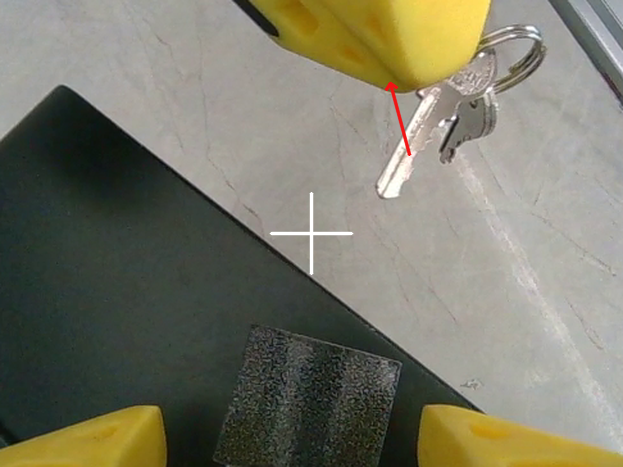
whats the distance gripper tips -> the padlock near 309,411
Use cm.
0.5 centimeters
